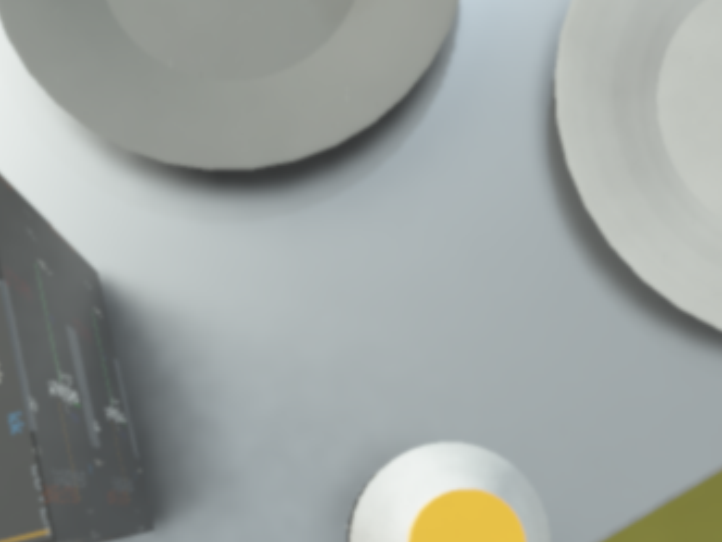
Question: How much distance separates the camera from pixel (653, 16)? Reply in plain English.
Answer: The z-distance from the camera to pixel (653, 16) is 51.0 cm.

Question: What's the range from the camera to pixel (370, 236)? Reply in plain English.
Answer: Pixel (370, 236) is at a depth of 50.1 cm.

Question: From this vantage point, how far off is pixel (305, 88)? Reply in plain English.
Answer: The distance between the camera and pixel (305, 88) comes out to 50.1 cm.

